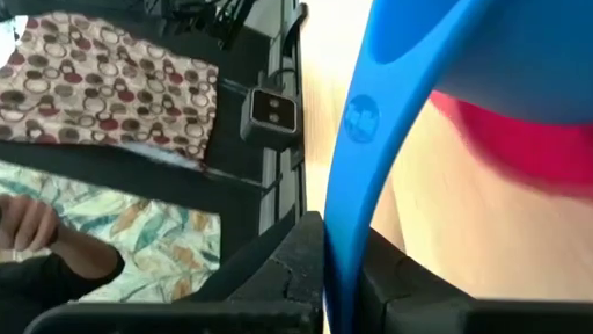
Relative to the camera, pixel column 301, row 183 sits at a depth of 31.6 cm.
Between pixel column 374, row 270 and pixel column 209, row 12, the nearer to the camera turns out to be pixel column 374, row 270.
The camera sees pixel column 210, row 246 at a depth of 216.7 cm.
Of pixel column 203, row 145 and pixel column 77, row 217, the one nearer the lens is pixel column 77, row 217.
